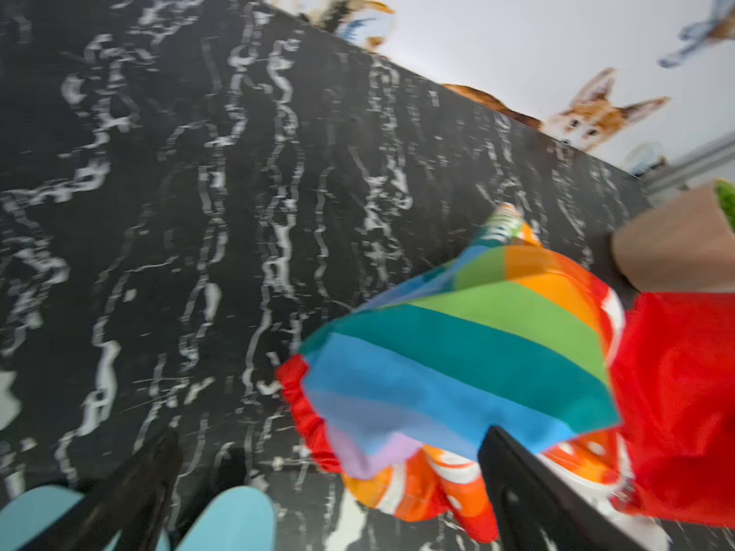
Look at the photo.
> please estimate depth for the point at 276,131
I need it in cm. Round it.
30 cm
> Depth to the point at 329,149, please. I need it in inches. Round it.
13 in
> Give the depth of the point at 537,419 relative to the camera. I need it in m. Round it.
0.17 m
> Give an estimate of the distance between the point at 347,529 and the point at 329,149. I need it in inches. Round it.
12 in
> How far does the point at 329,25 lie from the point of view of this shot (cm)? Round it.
40 cm
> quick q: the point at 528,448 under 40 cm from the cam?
yes
